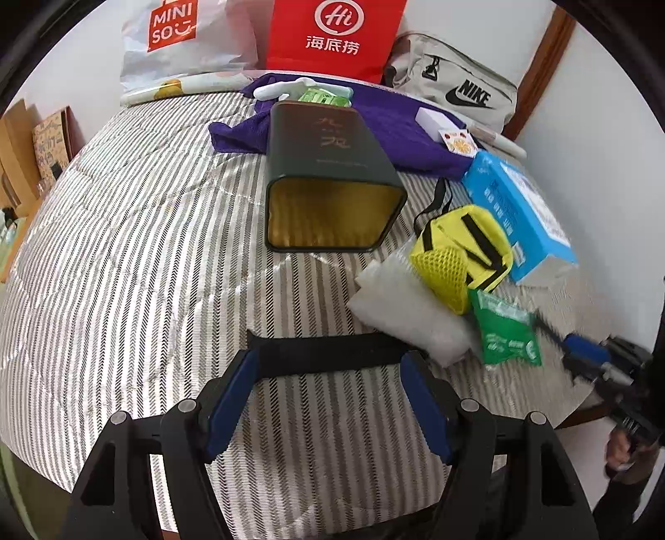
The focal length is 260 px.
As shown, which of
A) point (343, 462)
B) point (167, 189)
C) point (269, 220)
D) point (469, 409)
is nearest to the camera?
point (469, 409)

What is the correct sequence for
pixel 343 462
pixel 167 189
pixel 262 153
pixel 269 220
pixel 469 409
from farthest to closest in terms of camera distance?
pixel 262 153 > pixel 167 189 > pixel 269 220 > pixel 343 462 > pixel 469 409

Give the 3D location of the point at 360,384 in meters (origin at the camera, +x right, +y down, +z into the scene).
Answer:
(0.018, 0.054, 0.137)

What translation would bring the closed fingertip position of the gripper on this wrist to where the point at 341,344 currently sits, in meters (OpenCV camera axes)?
(0.008, -0.002, 0.015)

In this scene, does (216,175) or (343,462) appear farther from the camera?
(216,175)

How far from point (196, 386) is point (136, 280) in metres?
0.084

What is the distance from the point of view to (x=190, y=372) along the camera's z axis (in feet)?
0.391

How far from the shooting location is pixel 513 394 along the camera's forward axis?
15.1 centimetres

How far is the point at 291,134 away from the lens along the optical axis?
0.137 meters

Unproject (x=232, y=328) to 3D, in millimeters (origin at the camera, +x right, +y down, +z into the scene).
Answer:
(-54, 23, 137)

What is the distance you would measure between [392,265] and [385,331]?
4.5 centimetres

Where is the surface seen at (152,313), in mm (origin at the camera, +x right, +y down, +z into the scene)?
(-107, 15, 129)

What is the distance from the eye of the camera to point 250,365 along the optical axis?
0.347 feet

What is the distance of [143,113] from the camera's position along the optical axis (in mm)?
245

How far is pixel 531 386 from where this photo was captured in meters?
0.157

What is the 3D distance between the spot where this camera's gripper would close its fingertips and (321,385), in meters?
0.019

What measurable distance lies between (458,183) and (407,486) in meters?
0.321

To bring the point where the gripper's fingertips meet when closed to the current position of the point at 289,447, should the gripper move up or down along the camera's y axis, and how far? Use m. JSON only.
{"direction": "down", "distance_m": 0.047}

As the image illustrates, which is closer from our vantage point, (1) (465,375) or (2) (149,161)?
(1) (465,375)

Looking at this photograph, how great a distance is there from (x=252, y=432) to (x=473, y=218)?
232 millimetres

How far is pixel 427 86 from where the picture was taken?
14.22 inches

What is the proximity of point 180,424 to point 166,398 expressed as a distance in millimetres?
65

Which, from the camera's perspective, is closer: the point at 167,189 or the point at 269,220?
the point at 269,220

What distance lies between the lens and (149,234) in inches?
6.05

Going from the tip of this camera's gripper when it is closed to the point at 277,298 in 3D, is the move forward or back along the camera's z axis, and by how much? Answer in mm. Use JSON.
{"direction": "forward", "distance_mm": 22}

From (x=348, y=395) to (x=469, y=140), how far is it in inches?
15.31

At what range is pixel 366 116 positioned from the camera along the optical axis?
12.25 inches
